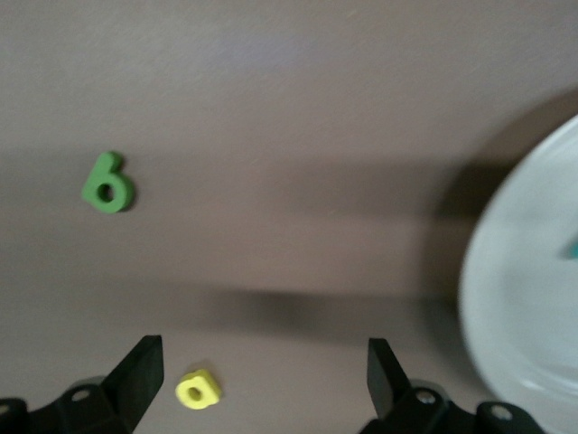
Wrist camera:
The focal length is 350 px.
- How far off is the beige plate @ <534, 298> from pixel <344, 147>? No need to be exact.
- 0.13m
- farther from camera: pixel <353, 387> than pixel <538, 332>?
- yep
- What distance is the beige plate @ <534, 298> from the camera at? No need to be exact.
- 0.19m
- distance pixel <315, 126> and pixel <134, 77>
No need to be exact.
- 0.10m
